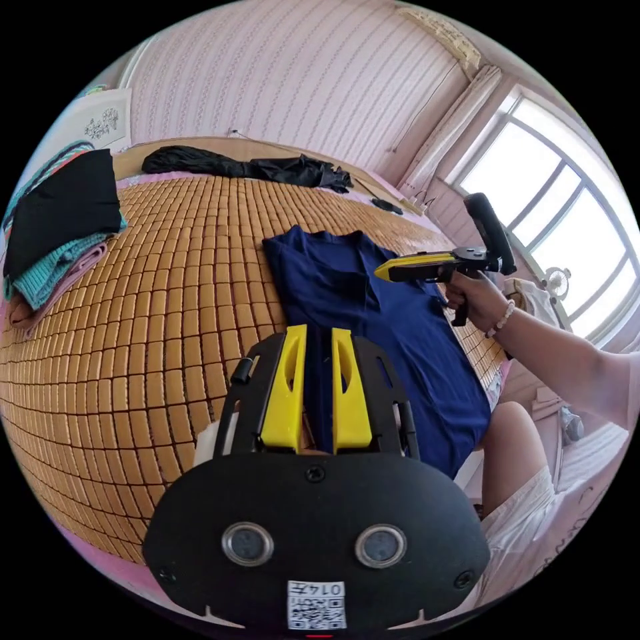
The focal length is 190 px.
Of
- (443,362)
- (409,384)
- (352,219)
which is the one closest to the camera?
(409,384)

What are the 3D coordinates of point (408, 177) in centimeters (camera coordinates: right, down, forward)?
(91.6, -160.0, 149.5)

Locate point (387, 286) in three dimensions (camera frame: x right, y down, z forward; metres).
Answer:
(0.153, -0.096, 0.421)

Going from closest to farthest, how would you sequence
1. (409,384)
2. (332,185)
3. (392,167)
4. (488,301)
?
1. (488,301)
2. (409,384)
3. (332,185)
4. (392,167)

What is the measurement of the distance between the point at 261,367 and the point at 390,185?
6.324ft

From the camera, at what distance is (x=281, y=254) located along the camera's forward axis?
31.1 centimetres

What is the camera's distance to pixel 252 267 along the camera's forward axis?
290mm

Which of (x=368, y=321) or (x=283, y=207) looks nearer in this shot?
(x=368, y=321)

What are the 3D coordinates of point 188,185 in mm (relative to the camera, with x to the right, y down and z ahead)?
(-390, -411, 362)

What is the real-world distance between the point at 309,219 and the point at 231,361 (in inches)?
16.60

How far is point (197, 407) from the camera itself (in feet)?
0.535

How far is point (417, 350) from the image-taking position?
34.0 centimetres

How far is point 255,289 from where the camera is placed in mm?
272

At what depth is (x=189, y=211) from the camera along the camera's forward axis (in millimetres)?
309

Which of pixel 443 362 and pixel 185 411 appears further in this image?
pixel 443 362

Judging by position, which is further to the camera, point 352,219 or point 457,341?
point 352,219

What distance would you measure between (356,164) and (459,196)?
1.100 m

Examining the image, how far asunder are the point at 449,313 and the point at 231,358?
569mm

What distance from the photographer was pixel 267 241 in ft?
1.049

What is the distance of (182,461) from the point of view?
0.420 feet

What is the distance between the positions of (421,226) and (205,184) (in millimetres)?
1128

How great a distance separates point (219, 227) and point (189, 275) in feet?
0.469

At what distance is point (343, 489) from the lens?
4.2 centimetres
